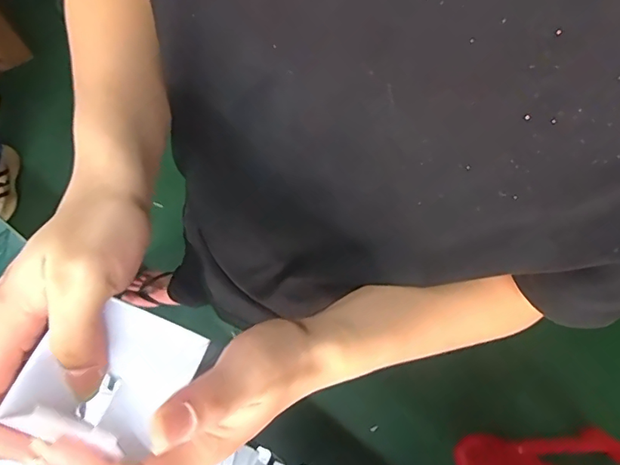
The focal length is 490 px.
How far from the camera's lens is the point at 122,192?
261 millimetres

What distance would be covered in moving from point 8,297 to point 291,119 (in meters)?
0.166

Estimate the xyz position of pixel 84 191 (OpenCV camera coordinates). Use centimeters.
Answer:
(-12.0, -2.2, 26.2)

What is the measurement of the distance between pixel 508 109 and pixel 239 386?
17.1 cm

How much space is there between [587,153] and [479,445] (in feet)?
3.667

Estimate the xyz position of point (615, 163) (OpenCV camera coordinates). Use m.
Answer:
(0.124, -0.028, 0.197)

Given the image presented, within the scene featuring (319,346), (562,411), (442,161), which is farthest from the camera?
(562,411)

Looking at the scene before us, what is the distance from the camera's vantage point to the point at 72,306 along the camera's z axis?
0.228 metres

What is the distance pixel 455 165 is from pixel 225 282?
0.331m

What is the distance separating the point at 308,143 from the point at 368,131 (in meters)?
0.046

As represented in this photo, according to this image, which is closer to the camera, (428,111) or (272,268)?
(428,111)

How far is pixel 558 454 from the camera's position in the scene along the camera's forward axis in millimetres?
1045

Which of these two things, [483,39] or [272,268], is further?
[272,268]

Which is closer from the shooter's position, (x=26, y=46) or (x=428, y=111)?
(x=428, y=111)

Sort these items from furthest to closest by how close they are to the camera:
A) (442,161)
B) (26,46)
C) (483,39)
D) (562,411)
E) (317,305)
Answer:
(26,46)
(562,411)
(317,305)
(442,161)
(483,39)

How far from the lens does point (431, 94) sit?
21.4 cm

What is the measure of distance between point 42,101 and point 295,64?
1.663 metres

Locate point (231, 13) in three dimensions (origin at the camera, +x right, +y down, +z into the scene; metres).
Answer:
(-0.039, -0.109, 0.241)

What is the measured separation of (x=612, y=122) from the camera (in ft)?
0.615

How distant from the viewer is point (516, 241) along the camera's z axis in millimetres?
264

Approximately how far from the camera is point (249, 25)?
241 millimetres

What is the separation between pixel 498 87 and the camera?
0.653 ft

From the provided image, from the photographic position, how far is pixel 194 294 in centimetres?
57.3
